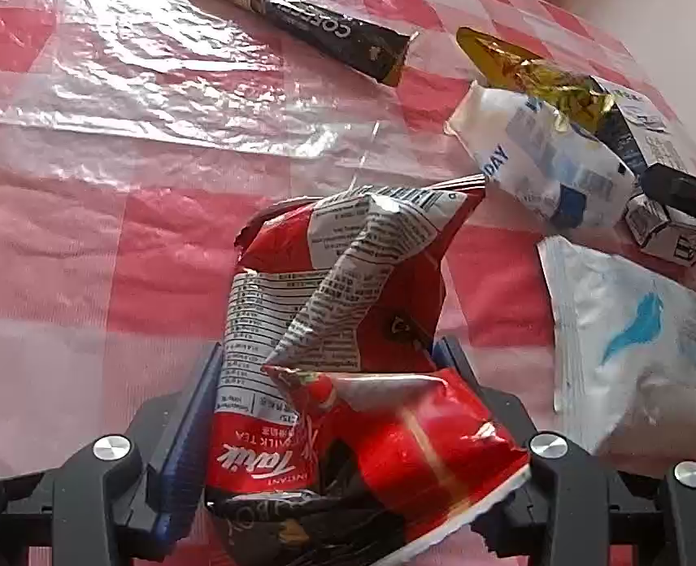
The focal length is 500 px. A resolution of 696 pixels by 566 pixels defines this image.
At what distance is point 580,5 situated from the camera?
1.137 meters

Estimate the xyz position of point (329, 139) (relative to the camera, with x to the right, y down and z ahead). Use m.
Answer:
(-0.007, -0.058, 0.195)

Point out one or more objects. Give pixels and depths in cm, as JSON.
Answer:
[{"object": "crumpled red milk-tea packet", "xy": [338, 345], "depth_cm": 9.7}, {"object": "black coffee sachet", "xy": [298, 12], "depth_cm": 22.4}, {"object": "flat white pouch", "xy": [639, 345], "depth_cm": 15.7}]

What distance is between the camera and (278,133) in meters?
0.187

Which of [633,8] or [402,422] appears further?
[633,8]

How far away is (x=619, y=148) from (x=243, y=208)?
211mm

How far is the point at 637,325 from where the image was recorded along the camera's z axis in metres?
0.163

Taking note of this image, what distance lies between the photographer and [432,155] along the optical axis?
21.3 cm

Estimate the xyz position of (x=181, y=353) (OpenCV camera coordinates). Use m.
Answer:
(-0.045, 0.020, 0.129)

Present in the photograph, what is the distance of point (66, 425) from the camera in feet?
0.349

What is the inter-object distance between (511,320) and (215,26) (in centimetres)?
19.2

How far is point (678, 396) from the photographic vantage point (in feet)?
0.501

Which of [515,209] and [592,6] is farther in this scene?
[592,6]

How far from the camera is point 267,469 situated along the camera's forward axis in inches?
3.44

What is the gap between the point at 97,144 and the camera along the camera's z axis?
15.4 centimetres

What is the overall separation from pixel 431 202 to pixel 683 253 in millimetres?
217

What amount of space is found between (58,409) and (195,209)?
0.077m

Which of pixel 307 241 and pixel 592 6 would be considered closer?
pixel 307 241
